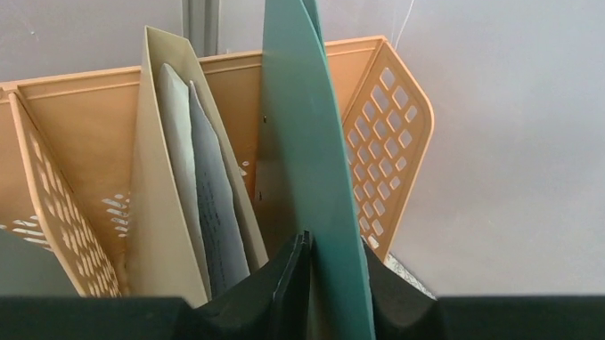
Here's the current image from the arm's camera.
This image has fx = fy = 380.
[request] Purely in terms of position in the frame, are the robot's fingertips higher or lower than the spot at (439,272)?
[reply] higher
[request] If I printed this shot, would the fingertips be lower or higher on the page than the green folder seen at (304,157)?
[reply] lower
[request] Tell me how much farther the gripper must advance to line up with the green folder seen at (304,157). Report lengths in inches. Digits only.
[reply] 0.6
